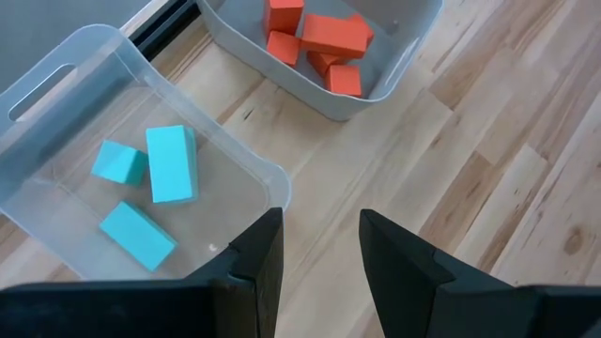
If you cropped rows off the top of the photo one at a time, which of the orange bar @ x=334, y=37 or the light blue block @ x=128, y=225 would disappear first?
the orange bar
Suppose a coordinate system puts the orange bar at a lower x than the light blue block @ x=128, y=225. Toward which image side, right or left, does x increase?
left
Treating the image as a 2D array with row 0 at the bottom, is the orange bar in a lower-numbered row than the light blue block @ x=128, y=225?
no
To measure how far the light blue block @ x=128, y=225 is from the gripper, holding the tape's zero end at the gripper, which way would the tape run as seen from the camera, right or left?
left
